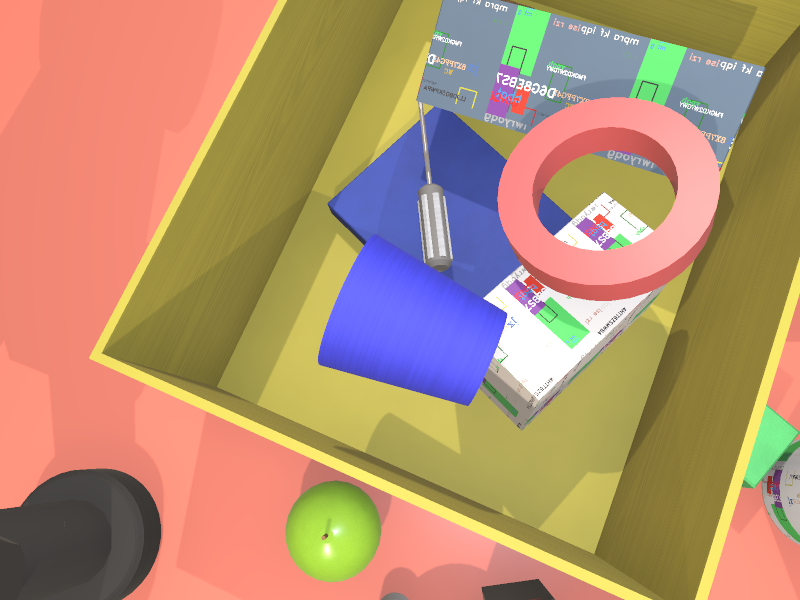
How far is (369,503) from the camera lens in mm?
413

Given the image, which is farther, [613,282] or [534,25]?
[534,25]

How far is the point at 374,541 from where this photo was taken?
0.40 m

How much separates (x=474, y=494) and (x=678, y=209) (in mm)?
234

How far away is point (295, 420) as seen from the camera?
18.18 inches

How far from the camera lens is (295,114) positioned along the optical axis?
0.42m

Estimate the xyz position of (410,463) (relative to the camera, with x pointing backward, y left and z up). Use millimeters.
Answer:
(-450, -7, -116)

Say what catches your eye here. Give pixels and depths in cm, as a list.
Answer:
- box (574, 66): 39.1 cm
- cup (410, 326): 29.9 cm

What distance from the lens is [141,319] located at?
1.089 ft

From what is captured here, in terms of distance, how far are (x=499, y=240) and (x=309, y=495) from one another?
0.22 m

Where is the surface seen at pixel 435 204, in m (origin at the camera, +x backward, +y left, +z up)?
(-0.450, -0.025, 0.068)

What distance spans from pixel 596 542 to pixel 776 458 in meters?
0.13

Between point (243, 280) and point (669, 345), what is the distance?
303 mm

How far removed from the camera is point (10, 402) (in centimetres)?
48.0

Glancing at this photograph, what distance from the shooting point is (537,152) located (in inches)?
14.47

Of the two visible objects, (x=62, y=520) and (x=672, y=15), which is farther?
(x=672, y=15)

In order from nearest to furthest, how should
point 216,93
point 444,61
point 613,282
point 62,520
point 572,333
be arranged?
point 613,282 < point 572,333 < point 62,520 < point 444,61 < point 216,93

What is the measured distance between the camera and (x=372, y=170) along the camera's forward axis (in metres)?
0.48
